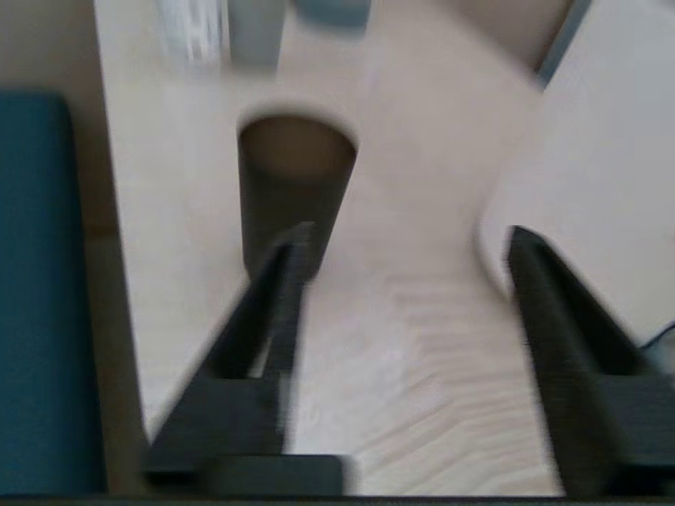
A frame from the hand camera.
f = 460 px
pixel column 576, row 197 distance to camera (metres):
0.302
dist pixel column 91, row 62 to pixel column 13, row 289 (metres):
0.680
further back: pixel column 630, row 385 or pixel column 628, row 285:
pixel column 628, row 285
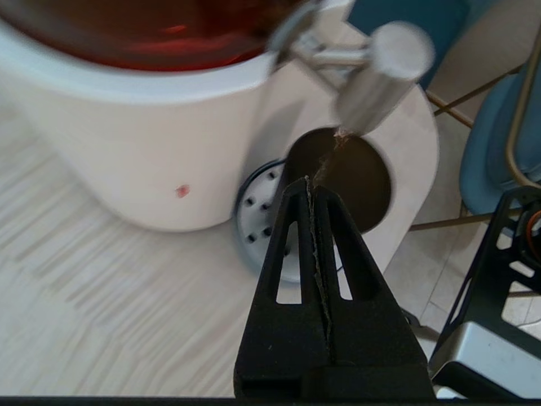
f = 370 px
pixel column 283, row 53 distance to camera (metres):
0.177
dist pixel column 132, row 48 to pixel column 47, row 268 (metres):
0.278
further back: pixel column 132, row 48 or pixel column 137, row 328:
pixel column 137, row 328
